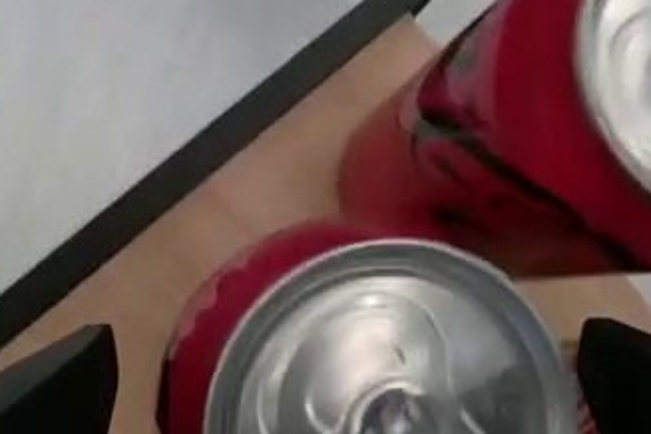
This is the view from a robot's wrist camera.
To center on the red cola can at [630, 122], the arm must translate right.
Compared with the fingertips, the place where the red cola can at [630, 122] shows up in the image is higher.
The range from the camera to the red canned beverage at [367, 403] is 9 centimetres.
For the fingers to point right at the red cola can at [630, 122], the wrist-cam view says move up.
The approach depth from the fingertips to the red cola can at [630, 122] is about 1 centimetre.
